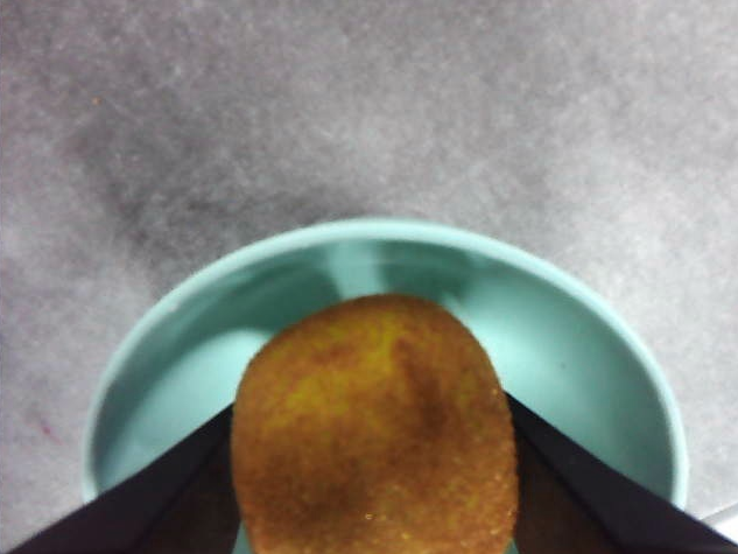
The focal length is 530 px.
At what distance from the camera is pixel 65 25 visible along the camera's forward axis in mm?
134

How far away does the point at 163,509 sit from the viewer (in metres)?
0.078

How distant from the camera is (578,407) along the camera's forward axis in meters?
0.124

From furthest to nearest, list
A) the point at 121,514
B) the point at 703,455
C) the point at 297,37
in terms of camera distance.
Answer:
the point at 703,455
the point at 297,37
the point at 121,514

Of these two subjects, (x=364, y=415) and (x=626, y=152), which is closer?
(x=364, y=415)

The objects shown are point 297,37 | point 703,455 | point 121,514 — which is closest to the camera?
point 121,514

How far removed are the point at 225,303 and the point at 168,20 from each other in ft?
0.247

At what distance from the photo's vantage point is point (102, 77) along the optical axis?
137 millimetres

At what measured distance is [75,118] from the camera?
141 millimetres

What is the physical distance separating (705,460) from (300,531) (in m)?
0.152

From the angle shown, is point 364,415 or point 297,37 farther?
point 297,37

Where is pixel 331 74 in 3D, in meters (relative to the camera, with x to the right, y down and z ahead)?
(-0.009, -0.052, 0.135)

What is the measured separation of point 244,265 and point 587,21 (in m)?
0.103

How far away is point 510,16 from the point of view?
0.130 metres

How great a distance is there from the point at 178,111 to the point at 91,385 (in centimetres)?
9.0

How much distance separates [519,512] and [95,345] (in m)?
0.130

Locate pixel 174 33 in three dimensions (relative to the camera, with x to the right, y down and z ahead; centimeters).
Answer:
(-4.9, -6.1, 13.4)

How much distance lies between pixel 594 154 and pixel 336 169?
6.8 centimetres

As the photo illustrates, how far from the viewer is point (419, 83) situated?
0.135m

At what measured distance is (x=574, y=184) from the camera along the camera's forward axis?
14.2 cm

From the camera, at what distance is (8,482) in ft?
0.595

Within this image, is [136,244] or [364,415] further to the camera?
[136,244]

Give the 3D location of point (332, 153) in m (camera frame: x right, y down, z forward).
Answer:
(-0.010, -0.033, 0.142)
